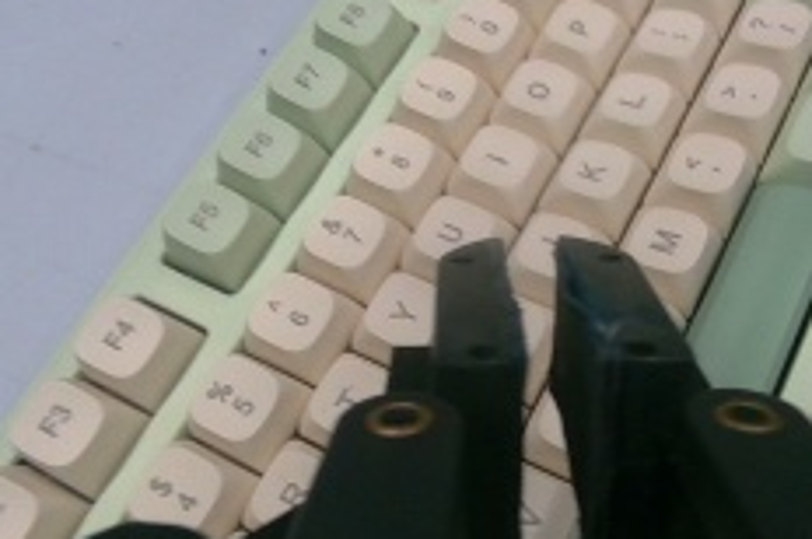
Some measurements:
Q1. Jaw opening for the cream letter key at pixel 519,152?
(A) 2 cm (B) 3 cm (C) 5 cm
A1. (A)

